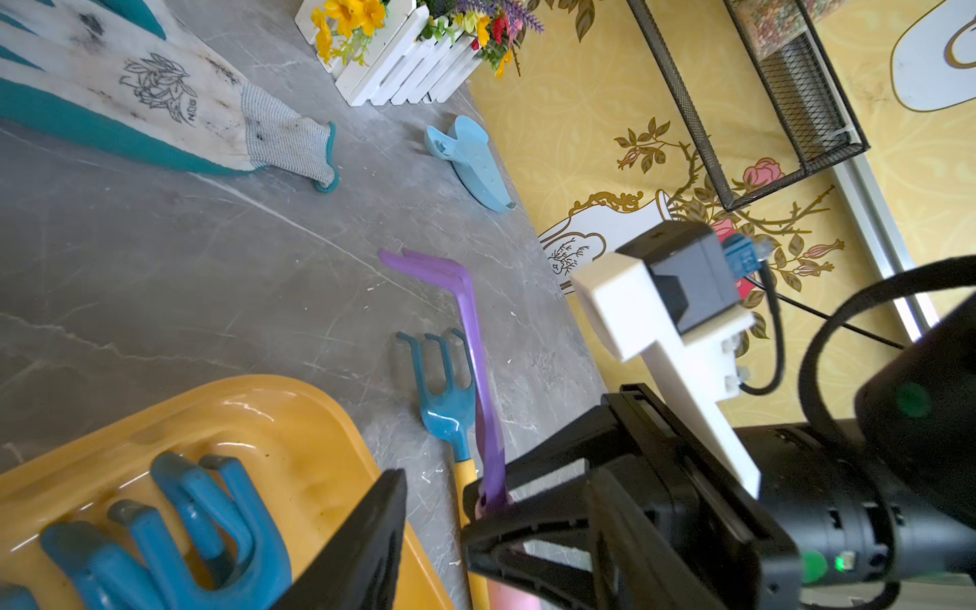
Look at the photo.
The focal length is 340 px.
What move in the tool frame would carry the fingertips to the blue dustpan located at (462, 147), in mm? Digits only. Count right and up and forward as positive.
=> [-37, 48, 430]
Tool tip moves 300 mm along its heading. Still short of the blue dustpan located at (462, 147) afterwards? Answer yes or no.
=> Yes
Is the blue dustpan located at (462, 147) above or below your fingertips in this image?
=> Above
